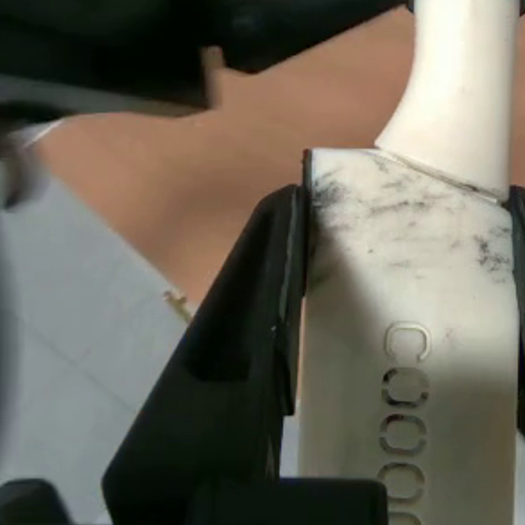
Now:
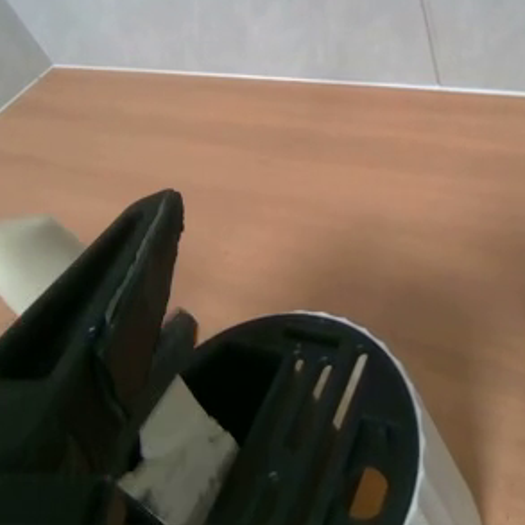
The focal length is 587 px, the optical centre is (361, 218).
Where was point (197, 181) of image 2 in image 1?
hidden
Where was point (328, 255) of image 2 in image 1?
out of view
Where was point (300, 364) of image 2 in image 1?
out of view
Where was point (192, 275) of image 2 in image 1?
hidden
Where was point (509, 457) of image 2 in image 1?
out of view
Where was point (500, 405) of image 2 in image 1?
out of view
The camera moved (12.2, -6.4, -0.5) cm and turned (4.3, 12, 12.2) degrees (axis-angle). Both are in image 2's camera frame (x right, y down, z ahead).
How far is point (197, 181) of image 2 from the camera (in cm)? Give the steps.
Match in image 1: hidden, so can't triangulate
Depth: about 75.1 cm
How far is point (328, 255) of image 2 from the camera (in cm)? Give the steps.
Match in image 1: out of view, so can't triangulate
Depth: about 60.1 cm
